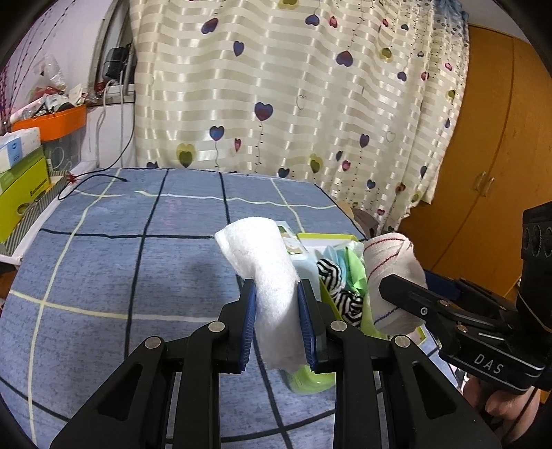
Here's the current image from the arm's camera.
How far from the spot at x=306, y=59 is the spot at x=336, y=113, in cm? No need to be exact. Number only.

23

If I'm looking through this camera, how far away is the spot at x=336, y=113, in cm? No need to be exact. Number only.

64

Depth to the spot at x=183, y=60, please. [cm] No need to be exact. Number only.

41

